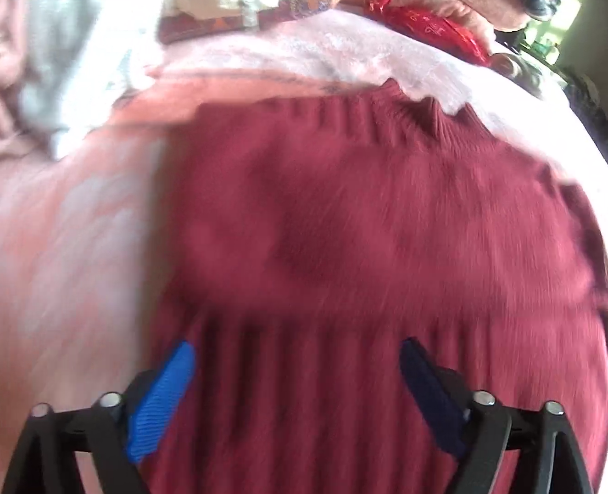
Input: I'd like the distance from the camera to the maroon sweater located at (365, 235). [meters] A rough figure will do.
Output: approximately 0.17 m
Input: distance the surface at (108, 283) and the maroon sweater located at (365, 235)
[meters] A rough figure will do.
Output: approximately 0.18 m
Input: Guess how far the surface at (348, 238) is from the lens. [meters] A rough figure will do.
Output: approximately 0.17 m
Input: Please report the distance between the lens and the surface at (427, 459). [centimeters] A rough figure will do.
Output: approximately 12 cm
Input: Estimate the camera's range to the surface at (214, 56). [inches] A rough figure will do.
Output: approximately 12 in
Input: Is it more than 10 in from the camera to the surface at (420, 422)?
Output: no
